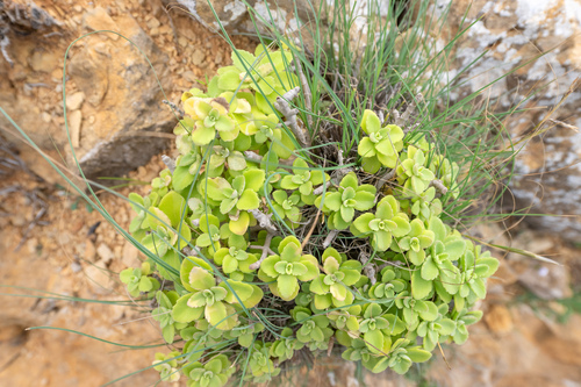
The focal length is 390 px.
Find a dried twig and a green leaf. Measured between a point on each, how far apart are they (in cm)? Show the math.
Dried twig: pixel (292, 115), depth ≈ 26.0 cm
Green leaf: pixel (173, 207), depth ≈ 27.0 cm
Difference across the image ≈ 10.2 cm
Depth difference = 27.0 − 26.0 = 1.0 cm
Distance = √(difference across the image² + depth difference²) = √(10.2² + 1.0²) = 10.2 cm
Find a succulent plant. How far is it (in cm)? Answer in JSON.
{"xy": [280, 243], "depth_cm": 24.4}
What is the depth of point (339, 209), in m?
0.26
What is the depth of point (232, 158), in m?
0.26
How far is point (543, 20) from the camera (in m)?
0.37
